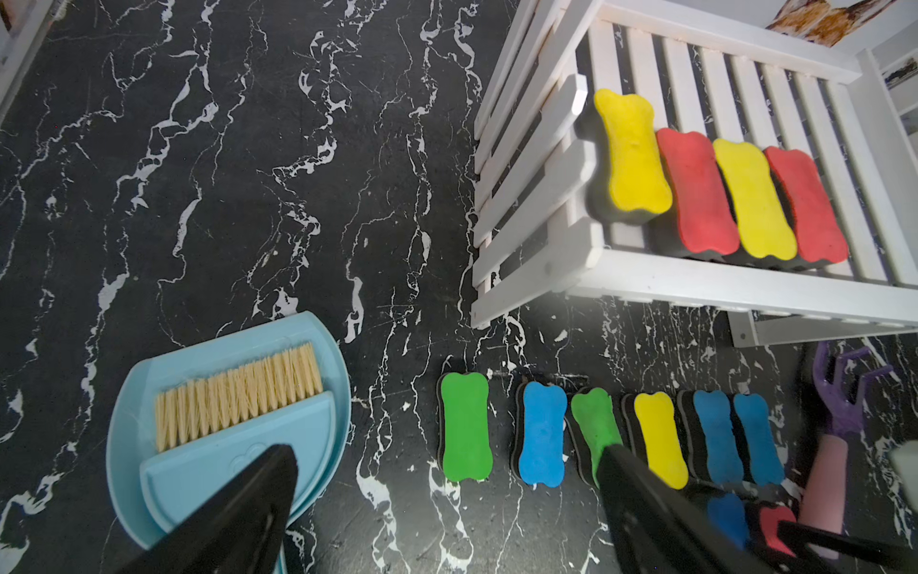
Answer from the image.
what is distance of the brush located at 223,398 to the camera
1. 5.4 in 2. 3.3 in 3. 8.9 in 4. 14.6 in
3
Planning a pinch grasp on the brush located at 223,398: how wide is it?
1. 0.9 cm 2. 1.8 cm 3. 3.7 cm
3
